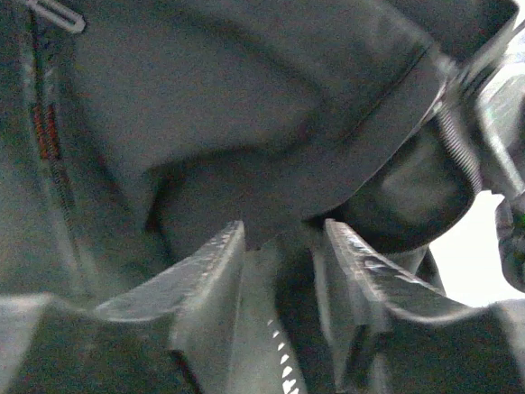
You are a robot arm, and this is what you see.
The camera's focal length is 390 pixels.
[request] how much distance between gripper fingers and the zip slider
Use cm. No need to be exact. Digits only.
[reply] 16
